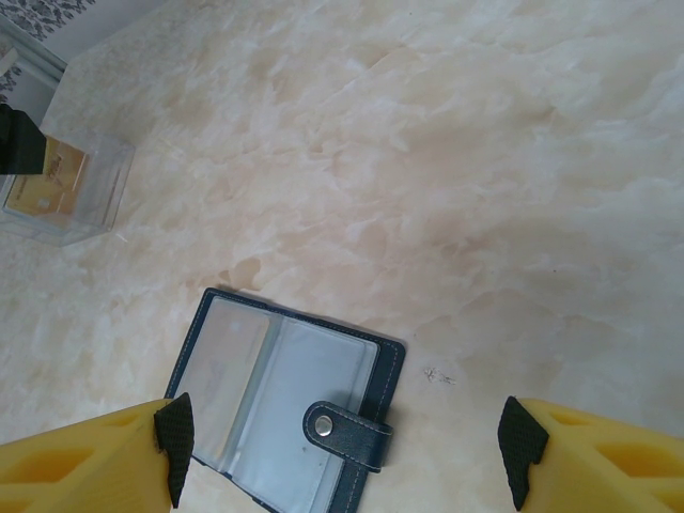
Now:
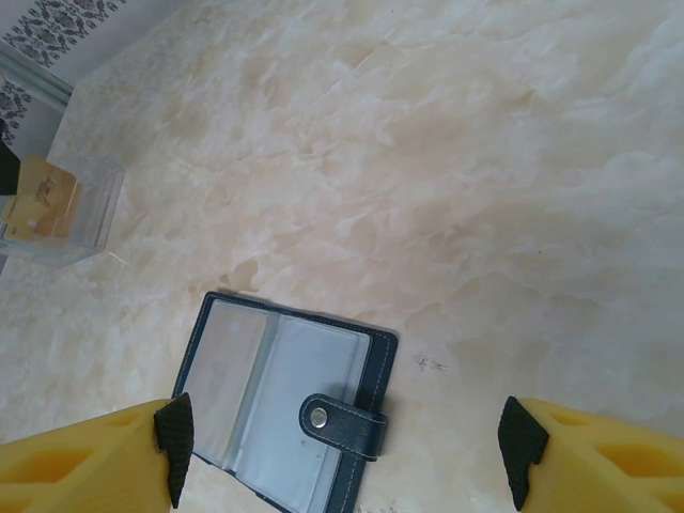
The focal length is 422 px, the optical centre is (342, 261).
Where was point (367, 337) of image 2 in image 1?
[374, 345]
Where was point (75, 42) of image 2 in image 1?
[71, 16]
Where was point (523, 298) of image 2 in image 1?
[536, 316]
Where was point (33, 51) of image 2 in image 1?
[26, 23]
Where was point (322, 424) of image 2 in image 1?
[326, 432]
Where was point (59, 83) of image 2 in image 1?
[52, 58]
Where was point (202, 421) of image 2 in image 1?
[197, 421]
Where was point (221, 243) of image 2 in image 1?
[222, 238]
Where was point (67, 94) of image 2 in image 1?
[60, 70]
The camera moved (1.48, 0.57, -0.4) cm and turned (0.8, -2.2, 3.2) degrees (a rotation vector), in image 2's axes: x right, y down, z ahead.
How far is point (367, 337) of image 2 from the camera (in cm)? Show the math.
In image 1: (374, 345)
Lens distortion: small
Corrected for the turn = (374, 345) rotated by (-0.8, 2.2, -3.2) degrees = (395, 349)
Disparity in x = 395 − 367 = 28 px
Pixels from centre = 395 − 342 = 53 px
Depth = (focal length × move right − pixels from centre × move ahead) / disparity = (422 × 1.48 − 53 × (-0.4)) / 28 = (624.56 − (-21.2)) / 28 = 645.76 / 28 = 23.1 cm
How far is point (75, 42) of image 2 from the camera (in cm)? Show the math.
In image 1: (71, 16)
Lens distortion: small
Corrected for the turn = (71, 16) rotated by (-0.8, 2.2, -3.2) degrees = (83, 44)
Disparity in x = 83 − 75 = 8 px, too small to triangulate
Depth by eye ≈ 67.8 cm
